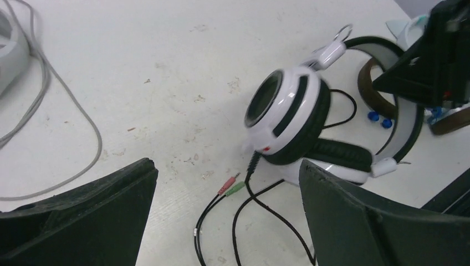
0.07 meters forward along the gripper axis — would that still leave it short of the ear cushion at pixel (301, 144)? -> no
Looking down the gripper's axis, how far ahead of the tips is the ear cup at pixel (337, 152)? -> about 5.4 centimeters
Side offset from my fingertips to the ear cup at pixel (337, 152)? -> right by 10.5 centimeters
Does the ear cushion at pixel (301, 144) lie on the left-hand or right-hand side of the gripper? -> right
